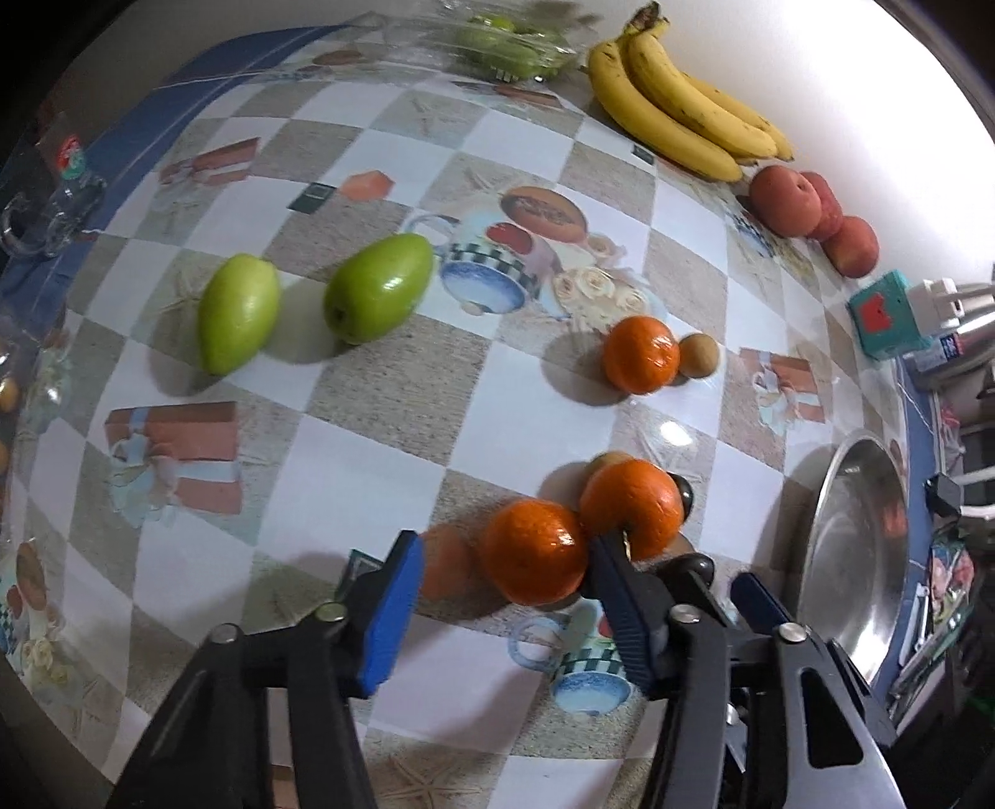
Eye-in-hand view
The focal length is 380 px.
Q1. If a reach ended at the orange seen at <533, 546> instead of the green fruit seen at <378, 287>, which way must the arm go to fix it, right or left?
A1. Left.

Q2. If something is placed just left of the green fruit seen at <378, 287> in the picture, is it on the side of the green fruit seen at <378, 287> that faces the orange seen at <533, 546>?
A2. No.

